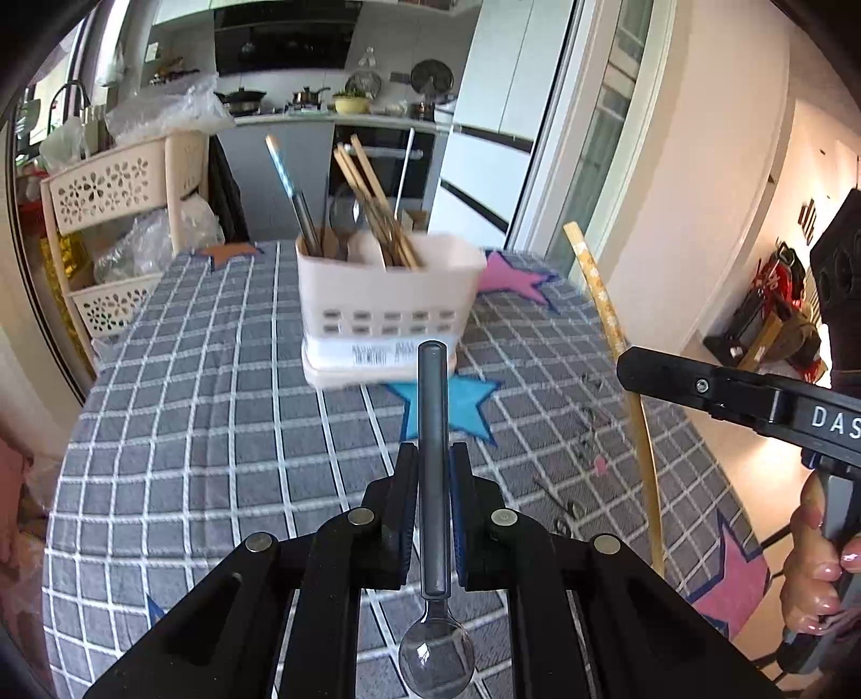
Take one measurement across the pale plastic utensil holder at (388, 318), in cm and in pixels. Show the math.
True size ≈ 14.8 cm
Edge pixels: (300, 312), (472, 304)
Apparent size = √((472 - 300)² + (312 - 304)²) = 172 px
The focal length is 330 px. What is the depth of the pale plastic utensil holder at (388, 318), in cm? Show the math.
Depth = focal length · true size / apparent size = 330 · 14.8 / 172 = 28.4 cm
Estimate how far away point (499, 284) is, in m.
0.544
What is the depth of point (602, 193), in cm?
61.0
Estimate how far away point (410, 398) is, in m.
0.321
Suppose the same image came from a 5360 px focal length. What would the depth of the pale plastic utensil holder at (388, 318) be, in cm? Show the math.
Depth = focal length · true size / apparent size = 5360 · 14.8 / 172 = 461.2 cm
